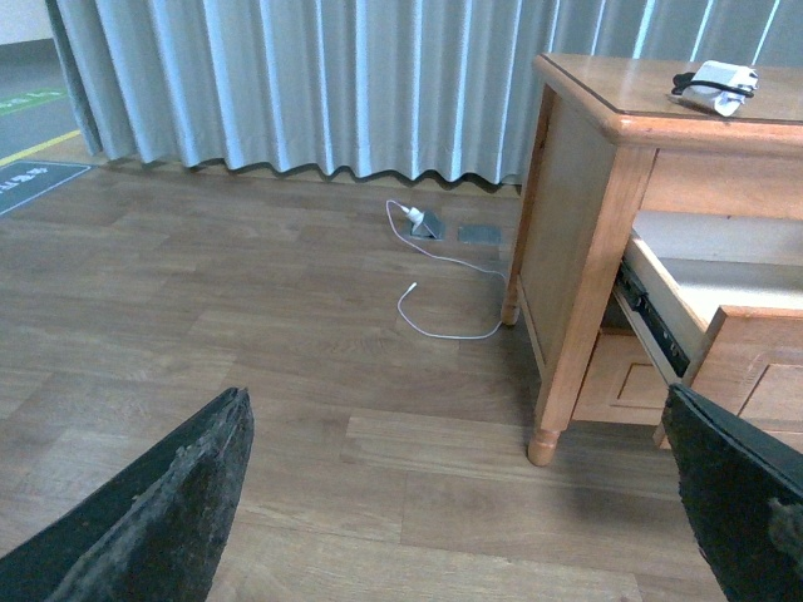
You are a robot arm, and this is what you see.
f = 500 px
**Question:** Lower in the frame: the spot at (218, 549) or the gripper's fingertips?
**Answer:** the spot at (218, 549)

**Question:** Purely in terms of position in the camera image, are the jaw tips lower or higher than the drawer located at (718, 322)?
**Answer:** lower

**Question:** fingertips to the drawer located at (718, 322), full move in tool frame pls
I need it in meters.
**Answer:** 0.219 meters right / 0.117 meters down / 0.224 meters forward

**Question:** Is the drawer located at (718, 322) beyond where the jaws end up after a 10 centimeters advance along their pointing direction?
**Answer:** yes

